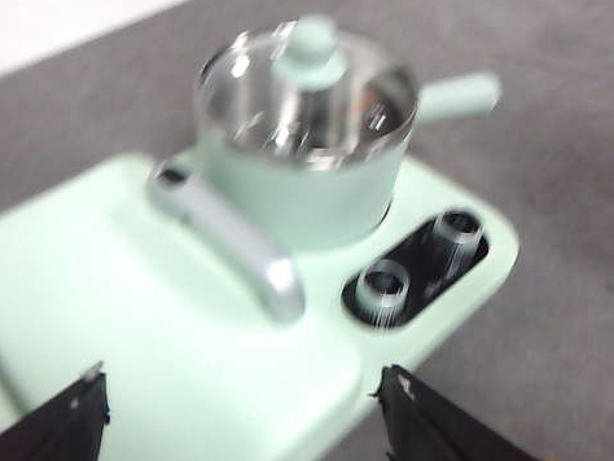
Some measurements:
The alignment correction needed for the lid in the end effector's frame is 42mm right and 27mm up.
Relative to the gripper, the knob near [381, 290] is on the right.
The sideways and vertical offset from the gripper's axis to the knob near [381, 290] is 88mm right and 92mm down.
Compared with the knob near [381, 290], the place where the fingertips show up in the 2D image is lower.
